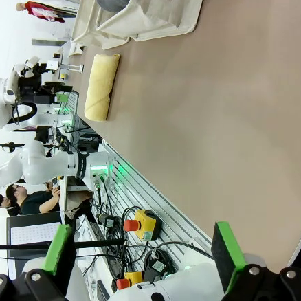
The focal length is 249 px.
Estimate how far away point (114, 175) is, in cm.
109.6
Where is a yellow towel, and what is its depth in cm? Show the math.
Pixel: (103, 87)
Opposite edges: (88, 83), (112, 89)
Size in pixels = √((112 - 88)² + (89 - 83)²) = 25 px
Real size ≈ 7.7 cm
Distance from the camera = focal length × real size / size in pixels = 249 × 7.7 / 25 = 76.7 cm
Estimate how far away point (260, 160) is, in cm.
28.8
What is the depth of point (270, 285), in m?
0.088
